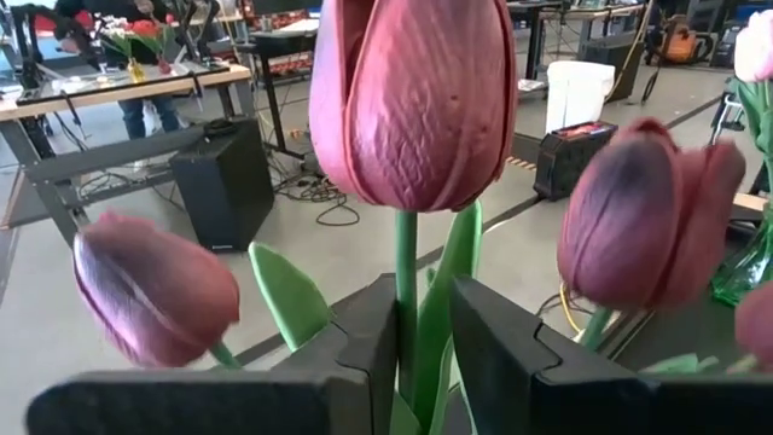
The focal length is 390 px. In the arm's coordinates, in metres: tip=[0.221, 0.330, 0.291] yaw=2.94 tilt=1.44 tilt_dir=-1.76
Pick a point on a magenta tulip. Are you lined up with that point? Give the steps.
Magenta tulip: pixel (413, 97)
Where the gripper would land, going straight down: (426, 289)
Gap right in the image ≈ -0.001 m
Gap up in the image ≈ -0.008 m, ignoring height (the point only appears above the landing spot because of the viewpoint)
Image right, in the arm's axes = (cos(yaw), sin(yaw)) = (cos(2.94), sin(2.94)) = (-0.980, 0.200)
Image up, in the arm's axes = (-sin(yaw), cos(yaw)) = (-0.200, -0.980)
Move = gap right × image right + gap up × image up = -0.001 × (-0.980, 0.200) + (-0.008) × (-0.200, -0.980) = (0.003, 0.008) m
New position = tip + move = (0.221, 0.330) + (0.003, 0.008) = (0.224, 0.338) m
Length of the move = √(0.003² + 0.008²) = 0.009 m
Lined up (within 0.02 m)? 0.009 < 0.02, so yes
